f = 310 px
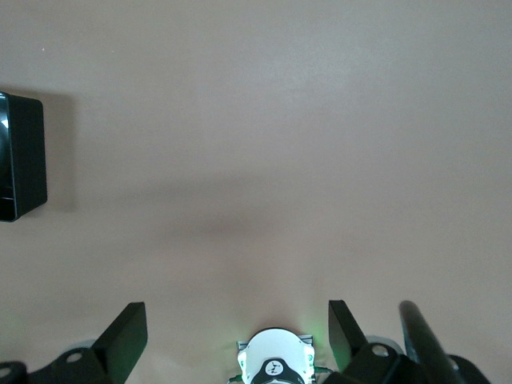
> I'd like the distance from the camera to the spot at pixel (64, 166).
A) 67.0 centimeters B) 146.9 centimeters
A
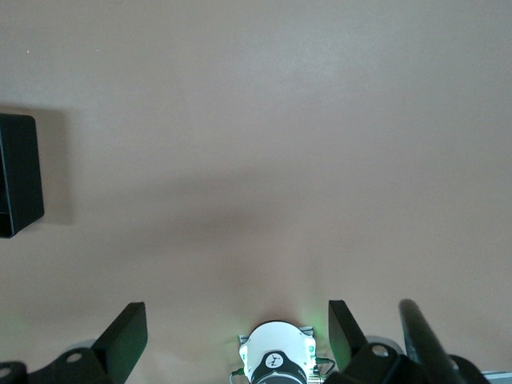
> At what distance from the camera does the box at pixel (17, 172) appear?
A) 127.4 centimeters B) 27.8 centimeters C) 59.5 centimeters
C
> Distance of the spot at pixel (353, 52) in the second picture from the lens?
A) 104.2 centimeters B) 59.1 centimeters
B
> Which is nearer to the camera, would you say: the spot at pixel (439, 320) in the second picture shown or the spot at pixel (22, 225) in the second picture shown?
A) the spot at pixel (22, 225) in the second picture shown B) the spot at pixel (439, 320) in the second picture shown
A
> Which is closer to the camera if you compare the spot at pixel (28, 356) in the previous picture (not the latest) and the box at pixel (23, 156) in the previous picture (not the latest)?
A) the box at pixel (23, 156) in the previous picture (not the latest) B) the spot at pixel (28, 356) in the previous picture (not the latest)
A
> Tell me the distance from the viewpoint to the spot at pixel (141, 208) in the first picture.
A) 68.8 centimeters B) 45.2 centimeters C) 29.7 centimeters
A
